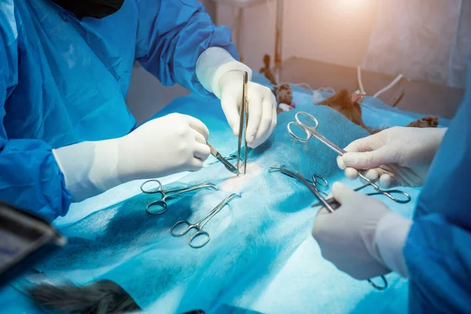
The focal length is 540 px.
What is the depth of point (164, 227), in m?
0.728
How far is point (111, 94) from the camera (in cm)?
87.4
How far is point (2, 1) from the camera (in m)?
0.689
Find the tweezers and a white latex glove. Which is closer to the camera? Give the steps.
Tweezers: pixel (243, 125), depth ≈ 83.5 cm
White latex glove: pixel (135, 155), depth ≈ 72.5 cm
Comparison: 72.5 < 83.5
Closer to the camera: white latex glove
